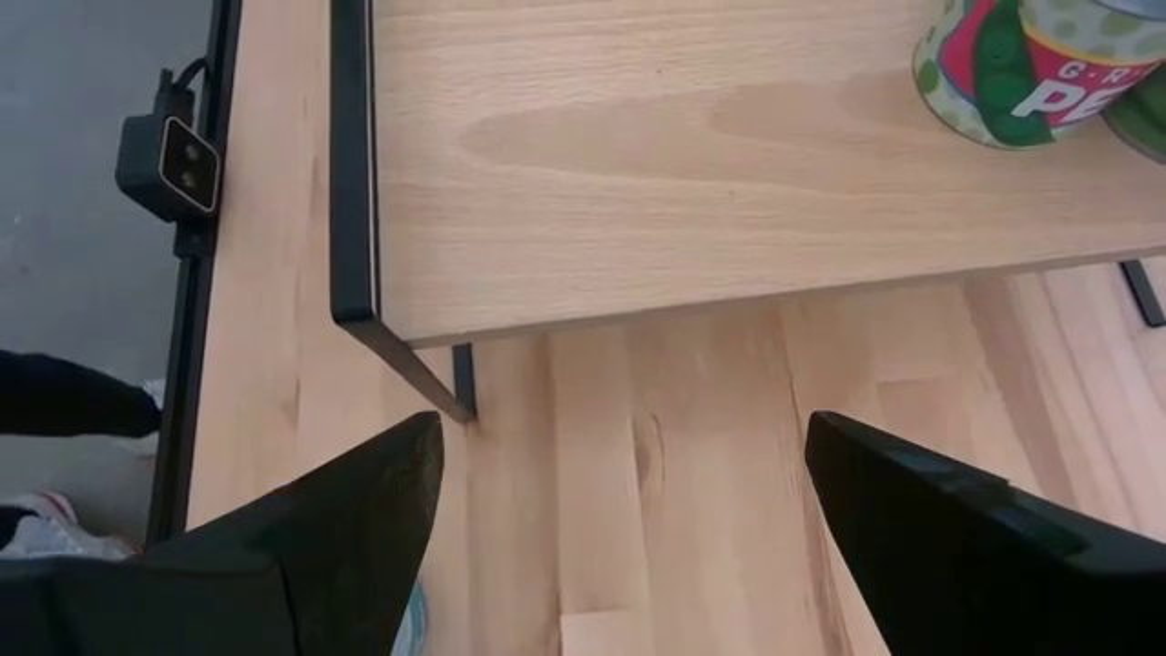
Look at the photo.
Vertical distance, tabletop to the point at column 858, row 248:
0.145 m
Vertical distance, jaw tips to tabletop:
0.214 m
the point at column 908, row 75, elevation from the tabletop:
0.144 m
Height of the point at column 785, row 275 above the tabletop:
0.146 m
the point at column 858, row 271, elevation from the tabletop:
0.145 m
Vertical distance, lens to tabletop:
0.324 m
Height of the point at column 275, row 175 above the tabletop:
0.000 m
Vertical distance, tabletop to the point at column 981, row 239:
0.145 m
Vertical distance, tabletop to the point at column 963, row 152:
0.145 m
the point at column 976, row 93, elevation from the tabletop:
0.162 m
